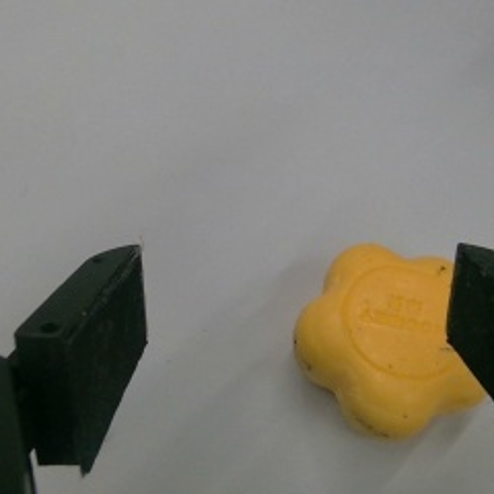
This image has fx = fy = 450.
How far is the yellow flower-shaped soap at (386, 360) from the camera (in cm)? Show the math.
Physical size ≈ 6.4 cm
Edge pixels: (357, 246), (407, 438)
Size in pixels = √((407 - 357)² + (438 - 246)²) = 198 px
Distance from the camera = focal length × physical size / size in pixels = 450 × 6.4 / 198 = 14.5 cm
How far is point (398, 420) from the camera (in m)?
0.13
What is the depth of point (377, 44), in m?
0.27
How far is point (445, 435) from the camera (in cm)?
15.6
